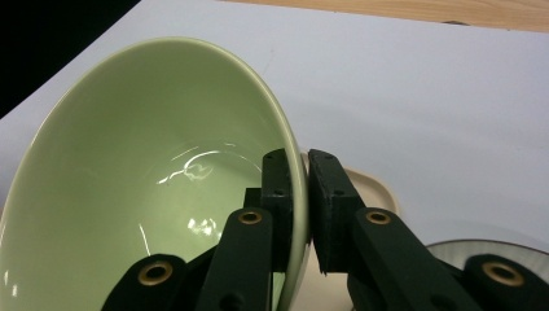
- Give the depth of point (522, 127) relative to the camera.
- 23.7 cm
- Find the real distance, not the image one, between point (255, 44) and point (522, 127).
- 31.0 cm
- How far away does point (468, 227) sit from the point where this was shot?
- 20.6 cm
